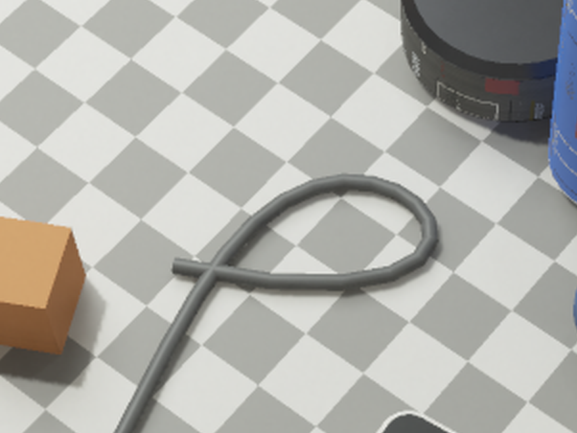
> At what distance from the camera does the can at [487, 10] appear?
69.5 cm
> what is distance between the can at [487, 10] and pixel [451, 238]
8.6 cm
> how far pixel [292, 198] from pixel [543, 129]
10.0 cm
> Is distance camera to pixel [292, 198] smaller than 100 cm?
yes
